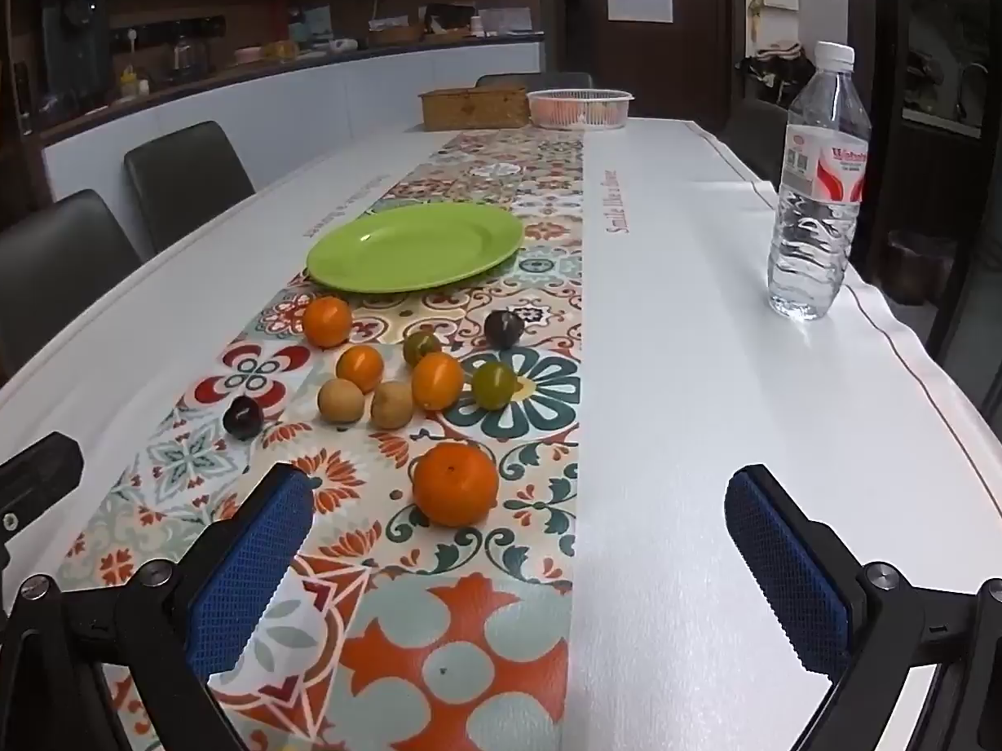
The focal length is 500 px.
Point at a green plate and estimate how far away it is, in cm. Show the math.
Location: (414, 246)
Opposite edges: (307, 260), (522, 235)
Size in the image = √((522 − 307)² + (260 − 235)²) = 216 px
Actual size ≈ 21.6 cm
Distance from the camera = focal length × actual size / size in the image = 500 × 21.6 / 216 = 50.0 cm
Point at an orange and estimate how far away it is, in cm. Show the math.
Location: (455, 478)
Opposite edges: (412, 484), (498, 484)
Size in the image = 498 − 412 = 86 px
Actual size ≈ 4.0 cm
Distance from the camera = focal length × actual size / size in the image = 500 × 4.0 / 86 = 23.3 cm
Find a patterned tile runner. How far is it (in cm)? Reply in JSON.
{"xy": [400, 673], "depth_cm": 16.0}
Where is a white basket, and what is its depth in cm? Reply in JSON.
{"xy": [559, 110], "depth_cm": 110.9}
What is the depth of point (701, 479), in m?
0.245
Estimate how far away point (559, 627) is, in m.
0.180
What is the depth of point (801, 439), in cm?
26.2
